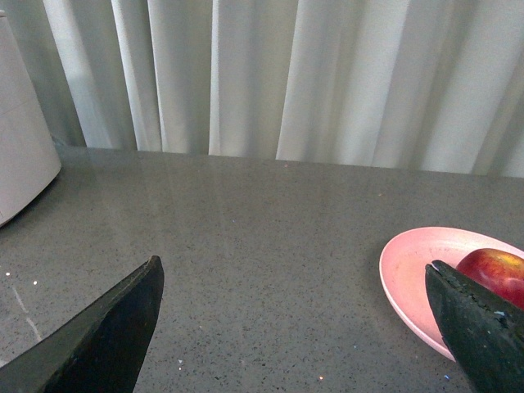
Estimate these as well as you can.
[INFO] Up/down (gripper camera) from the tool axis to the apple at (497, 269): down
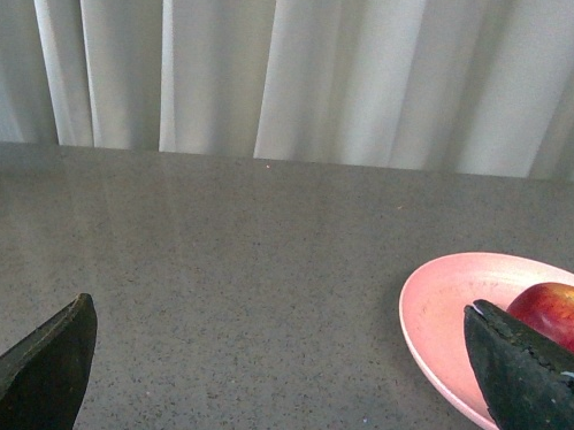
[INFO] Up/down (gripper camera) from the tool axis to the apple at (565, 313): down
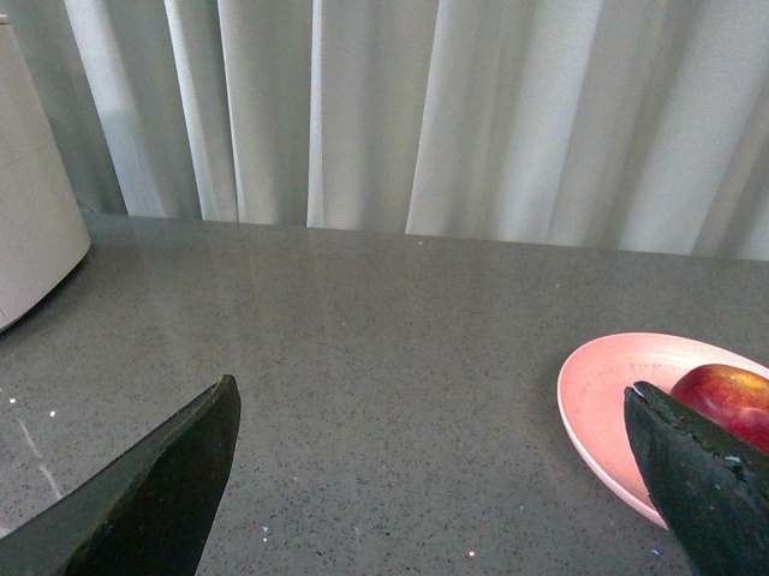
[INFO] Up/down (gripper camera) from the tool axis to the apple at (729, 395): down
